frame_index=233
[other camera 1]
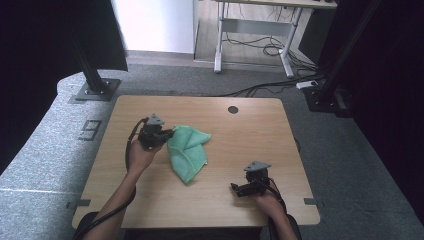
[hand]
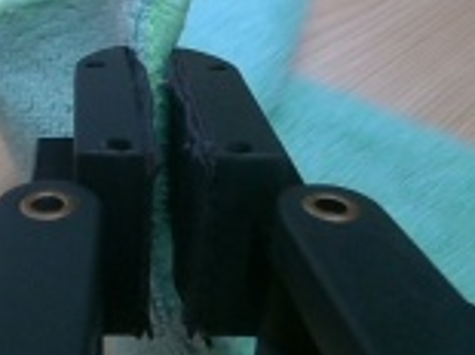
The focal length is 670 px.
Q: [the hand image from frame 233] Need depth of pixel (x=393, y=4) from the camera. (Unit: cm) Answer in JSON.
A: {"answer_cm": 28.5}
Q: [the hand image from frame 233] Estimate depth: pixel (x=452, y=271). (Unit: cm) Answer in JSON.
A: {"answer_cm": 22.4}
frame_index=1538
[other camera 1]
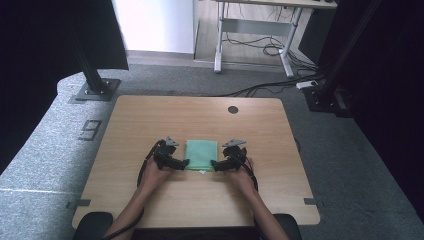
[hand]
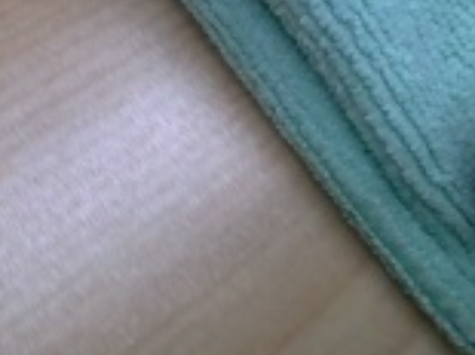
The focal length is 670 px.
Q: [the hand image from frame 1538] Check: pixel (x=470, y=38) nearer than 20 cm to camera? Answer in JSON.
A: {"answer": true}
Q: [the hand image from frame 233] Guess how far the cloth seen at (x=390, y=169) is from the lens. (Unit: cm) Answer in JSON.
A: {"answer_cm": 23.8}
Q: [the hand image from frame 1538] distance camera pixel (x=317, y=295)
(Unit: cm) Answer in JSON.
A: {"answer_cm": 10.0}
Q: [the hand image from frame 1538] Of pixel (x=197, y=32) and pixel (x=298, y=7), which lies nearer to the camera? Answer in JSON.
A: {"answer": "pixel (x=298, y=7)"}
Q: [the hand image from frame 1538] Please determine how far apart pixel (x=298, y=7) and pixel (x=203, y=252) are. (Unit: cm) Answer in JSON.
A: {"answer_cm": 3.7}
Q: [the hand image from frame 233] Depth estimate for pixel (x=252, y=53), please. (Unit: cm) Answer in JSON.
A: {"answer_cm": 24.8}
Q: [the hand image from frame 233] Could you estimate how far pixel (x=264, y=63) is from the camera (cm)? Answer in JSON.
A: {"answer_cm": 24.8}
